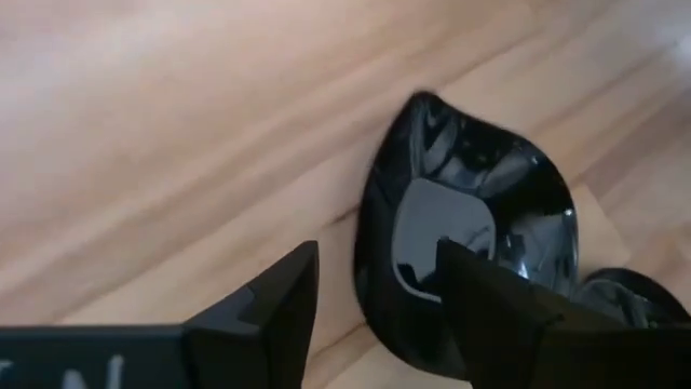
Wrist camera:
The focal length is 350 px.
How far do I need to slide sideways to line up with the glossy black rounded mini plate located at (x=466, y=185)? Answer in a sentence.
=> It comes to 3.3 centimetres to the right.
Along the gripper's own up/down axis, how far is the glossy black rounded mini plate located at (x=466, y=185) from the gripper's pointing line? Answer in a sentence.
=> Shift 1.7 centimetres up to line up.
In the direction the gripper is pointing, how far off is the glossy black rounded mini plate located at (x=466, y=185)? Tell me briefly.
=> 2.4 centimetres or so.
